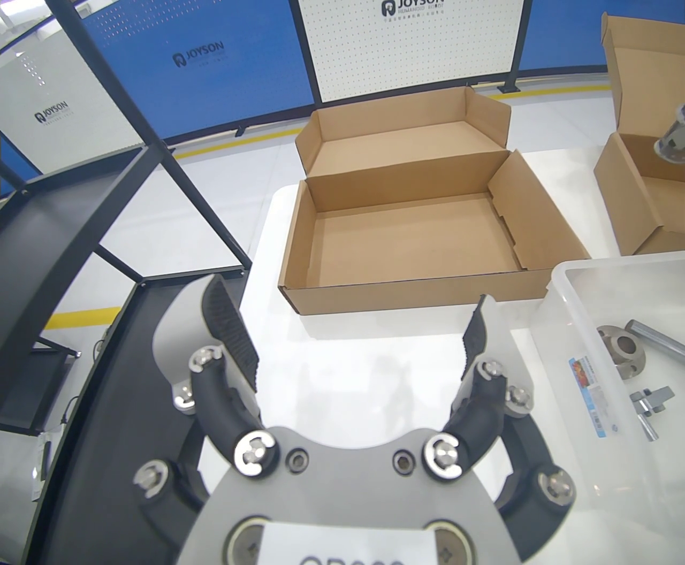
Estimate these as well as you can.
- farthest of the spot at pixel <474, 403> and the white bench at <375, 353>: the white bench at <375, 353>
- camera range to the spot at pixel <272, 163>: 5.5 ft
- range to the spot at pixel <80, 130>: 5.8 ft
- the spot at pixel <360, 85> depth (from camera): 5.7 ft
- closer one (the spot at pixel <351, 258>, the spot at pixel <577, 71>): the spot at pixel <351, 258>
